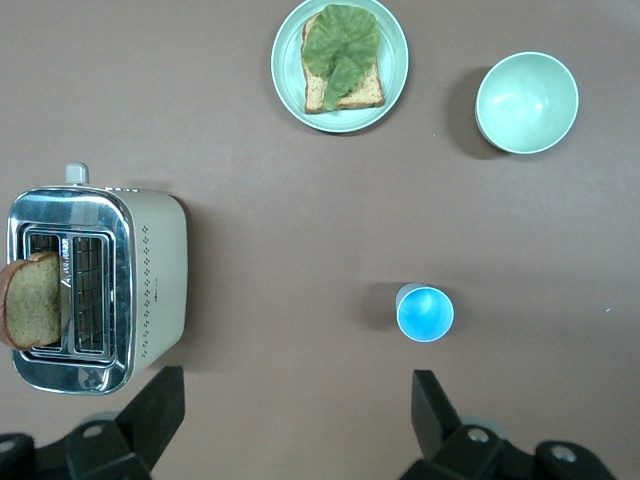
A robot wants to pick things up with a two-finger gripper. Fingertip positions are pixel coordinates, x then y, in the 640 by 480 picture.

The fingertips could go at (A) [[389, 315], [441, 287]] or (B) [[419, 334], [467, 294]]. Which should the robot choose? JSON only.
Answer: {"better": "A", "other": "finger_hits_object"}

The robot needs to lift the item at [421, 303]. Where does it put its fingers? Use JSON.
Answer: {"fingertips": [[394, 323], [443, 288]]}

